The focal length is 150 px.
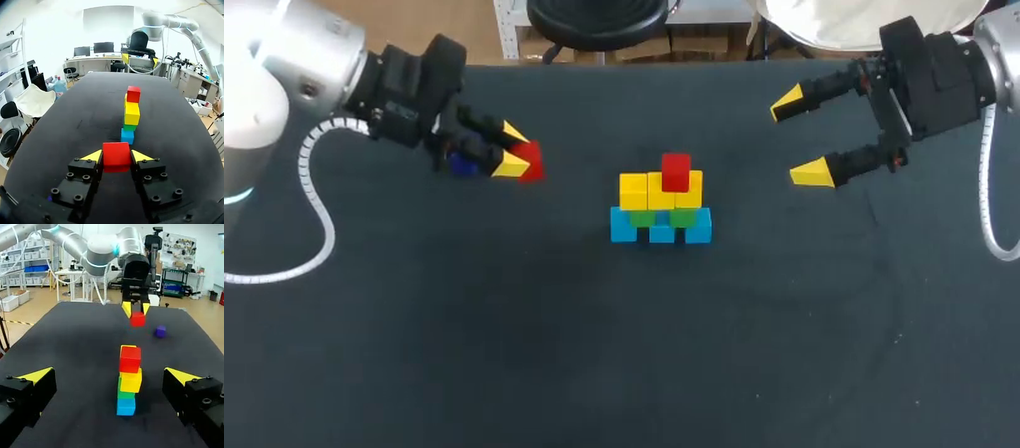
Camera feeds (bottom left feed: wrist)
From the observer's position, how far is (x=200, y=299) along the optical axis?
3.815 metres

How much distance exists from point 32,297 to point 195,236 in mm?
5127

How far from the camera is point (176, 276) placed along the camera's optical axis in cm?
392.0

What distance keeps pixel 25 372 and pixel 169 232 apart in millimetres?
4861

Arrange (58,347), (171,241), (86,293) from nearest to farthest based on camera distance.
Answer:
(58,347)
(86,293)
(171,241)

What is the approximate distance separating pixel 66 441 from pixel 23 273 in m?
4.949

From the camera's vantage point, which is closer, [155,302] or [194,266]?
[155,302]

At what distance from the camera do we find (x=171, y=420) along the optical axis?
0.231 m

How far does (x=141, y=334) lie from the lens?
1.665 feet

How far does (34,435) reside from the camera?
7.46 inches

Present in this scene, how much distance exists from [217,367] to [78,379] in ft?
1.249

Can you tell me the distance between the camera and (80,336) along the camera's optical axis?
476 mm

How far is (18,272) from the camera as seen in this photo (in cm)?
291.3

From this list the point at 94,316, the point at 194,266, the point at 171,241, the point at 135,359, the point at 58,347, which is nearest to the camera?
the point at 135,359

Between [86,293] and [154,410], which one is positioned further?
[86,293]

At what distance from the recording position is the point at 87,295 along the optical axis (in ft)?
9.806

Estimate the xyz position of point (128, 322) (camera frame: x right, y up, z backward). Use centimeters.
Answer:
(6.3, 5.2, -58.2)

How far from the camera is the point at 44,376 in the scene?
93 millimetres

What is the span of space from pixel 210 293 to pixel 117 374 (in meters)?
5.276

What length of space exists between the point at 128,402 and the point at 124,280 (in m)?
0.315

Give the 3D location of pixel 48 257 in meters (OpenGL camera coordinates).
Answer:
(-1.928, 2.285, -3.721)

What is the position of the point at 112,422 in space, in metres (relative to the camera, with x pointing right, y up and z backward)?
(0.001, -0.155, -0.235)

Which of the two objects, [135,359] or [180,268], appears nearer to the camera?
[135,359]
